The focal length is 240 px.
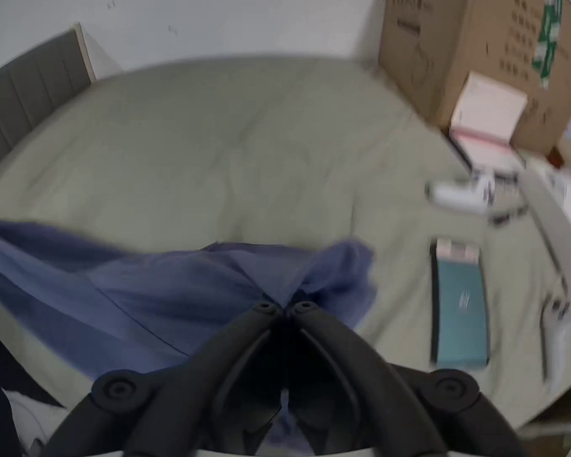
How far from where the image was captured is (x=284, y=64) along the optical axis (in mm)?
720

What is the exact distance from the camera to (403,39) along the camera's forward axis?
0.524 metres

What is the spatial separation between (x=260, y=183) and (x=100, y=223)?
0.253m

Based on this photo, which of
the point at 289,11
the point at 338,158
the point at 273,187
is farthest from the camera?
the point at 289,11

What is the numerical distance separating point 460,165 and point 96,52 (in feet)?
5.363

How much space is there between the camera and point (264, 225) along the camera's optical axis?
0.292 metres

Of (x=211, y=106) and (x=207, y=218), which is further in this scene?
(x=211, y=106)

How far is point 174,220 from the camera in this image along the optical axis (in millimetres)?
293

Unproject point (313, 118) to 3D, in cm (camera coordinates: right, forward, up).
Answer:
(5.9, 45.7, 22.8)

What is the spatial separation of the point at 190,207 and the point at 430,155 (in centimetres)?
43.3

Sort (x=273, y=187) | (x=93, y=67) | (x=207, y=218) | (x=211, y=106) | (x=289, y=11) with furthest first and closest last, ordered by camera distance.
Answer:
(x=93, y=67) > (x=289, y=11) > (x=211, y=106) > (x=273, y=187) > (x=207, y=218)

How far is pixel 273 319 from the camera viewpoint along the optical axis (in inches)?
3.56

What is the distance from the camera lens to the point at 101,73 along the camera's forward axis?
0.861 m

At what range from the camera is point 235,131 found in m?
0.423

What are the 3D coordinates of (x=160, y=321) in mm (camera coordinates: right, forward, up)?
(-118, 200, -93)

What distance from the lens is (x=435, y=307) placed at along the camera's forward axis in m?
0.225

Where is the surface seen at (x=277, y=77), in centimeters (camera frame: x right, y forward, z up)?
(-2.4, 62.1, 45.4)

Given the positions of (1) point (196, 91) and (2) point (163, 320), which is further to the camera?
(1) point (196, 91)

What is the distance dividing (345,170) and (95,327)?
0.392m

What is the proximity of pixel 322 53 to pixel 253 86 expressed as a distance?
1.567 feet

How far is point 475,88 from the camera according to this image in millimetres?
348

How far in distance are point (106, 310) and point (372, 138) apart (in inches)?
19.39
